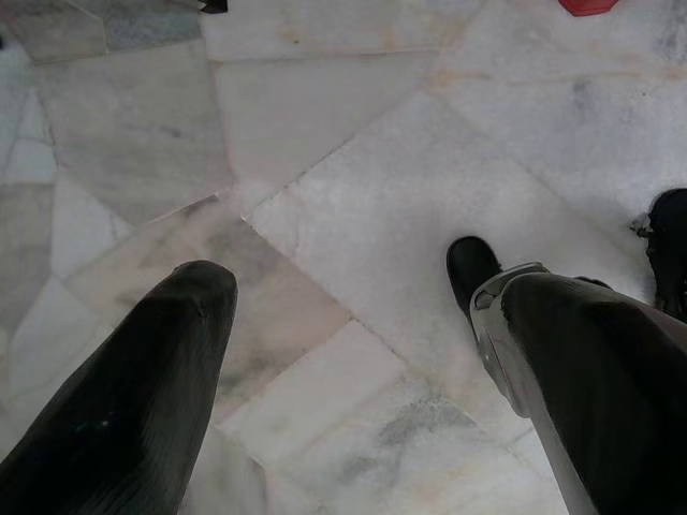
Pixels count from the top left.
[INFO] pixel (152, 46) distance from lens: 0.672 metres
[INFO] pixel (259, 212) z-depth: 0.667 metres
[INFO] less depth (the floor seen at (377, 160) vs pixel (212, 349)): Pixel (212, 349)
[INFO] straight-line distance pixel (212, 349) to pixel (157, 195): 0.685 metres
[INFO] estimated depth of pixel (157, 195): 0.698 metres
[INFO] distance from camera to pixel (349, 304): 0.658 metres
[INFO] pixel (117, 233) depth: 0.720 metres
